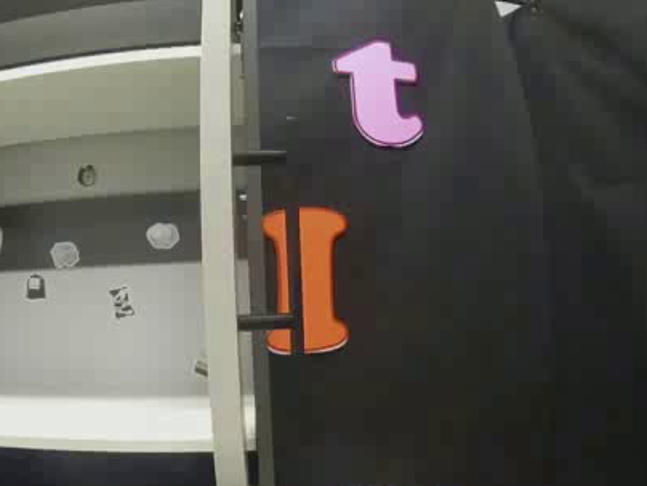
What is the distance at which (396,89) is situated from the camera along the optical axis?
1.169 m

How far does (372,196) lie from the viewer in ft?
3.625

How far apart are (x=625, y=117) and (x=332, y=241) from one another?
0.747 m

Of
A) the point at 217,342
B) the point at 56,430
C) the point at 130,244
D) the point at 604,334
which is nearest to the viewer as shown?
the point at 217,342

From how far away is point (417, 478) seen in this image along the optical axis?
1019 millimetres

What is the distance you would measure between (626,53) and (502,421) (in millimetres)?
1015

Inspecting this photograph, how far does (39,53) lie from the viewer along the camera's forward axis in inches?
29.95

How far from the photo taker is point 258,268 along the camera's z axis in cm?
47.7

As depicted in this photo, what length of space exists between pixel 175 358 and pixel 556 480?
0.945 metres

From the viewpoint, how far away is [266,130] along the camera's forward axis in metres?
1.078

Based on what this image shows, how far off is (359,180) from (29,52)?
2.393ft

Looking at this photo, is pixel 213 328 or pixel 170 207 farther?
pixel 170 207

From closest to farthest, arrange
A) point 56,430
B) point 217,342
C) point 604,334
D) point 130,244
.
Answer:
1. point 217,342
2. point 56,430
3. point 130,244
4. point 604,334

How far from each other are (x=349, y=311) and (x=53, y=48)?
2.700 ft

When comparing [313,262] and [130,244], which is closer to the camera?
[130,244]

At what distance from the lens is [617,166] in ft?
3.298

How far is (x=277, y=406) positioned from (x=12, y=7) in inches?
37.91

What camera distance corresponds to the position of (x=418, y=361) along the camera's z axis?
3.484ft

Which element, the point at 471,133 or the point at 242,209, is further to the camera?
the point at 471,133

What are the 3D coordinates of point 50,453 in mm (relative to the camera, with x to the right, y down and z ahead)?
(-471, 403, 723)

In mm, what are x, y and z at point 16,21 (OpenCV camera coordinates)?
(-459, -413, 627)

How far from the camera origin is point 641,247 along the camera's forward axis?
3.067ft

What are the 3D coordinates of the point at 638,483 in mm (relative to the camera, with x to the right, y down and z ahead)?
(684, 537, 817)
